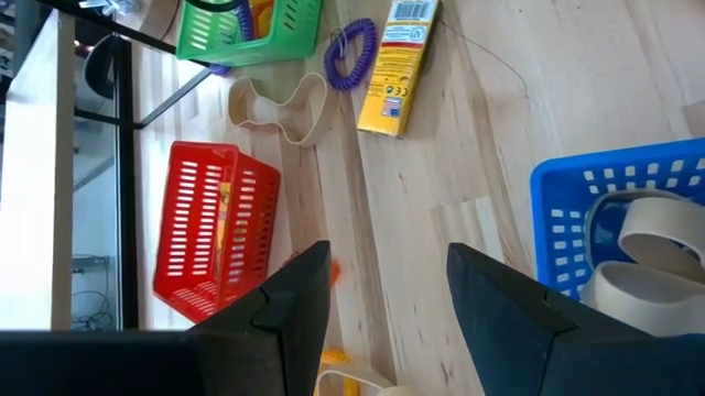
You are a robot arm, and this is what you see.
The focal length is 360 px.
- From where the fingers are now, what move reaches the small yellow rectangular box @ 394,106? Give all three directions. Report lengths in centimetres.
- Right 1.6 centimeters, up 3.3 centimeters, forward 15.4 centimeters
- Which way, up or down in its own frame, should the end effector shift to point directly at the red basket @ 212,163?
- Down
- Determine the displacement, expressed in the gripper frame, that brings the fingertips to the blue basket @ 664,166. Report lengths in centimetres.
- Right 10.7 centimeters, up 2.2 centimeters, forward 3.4 centimeters
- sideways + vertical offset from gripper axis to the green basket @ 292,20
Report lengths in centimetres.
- Left 6.1 centimeters, up 9.4 centimeters
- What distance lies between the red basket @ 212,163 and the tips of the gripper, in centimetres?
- 30.2 centimeters
